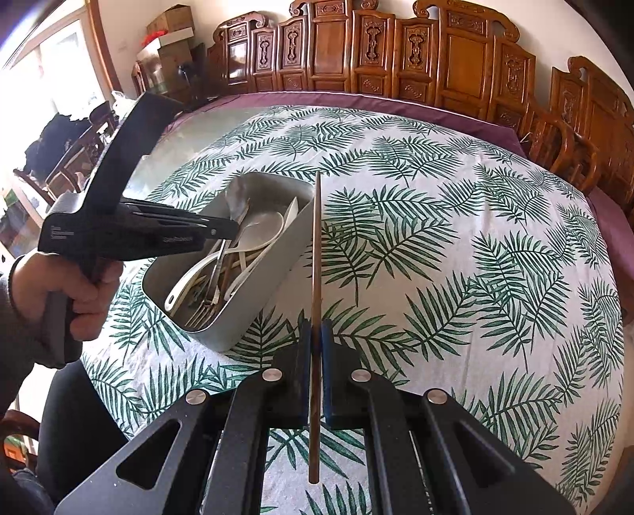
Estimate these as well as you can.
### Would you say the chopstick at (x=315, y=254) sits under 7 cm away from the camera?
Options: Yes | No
No

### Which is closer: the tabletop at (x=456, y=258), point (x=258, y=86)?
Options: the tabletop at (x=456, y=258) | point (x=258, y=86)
the tabletop at (x=456, y=258)

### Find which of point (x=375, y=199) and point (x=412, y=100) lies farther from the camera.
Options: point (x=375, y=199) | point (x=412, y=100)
point (x=412, y=100)

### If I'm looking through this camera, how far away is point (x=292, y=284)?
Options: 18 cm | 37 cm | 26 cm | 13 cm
26 cm

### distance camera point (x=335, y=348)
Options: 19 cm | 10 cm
10 cm

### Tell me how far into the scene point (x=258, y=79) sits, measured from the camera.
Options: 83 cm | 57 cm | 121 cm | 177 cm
121 cm

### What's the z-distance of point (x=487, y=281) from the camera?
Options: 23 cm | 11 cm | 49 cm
23 cm

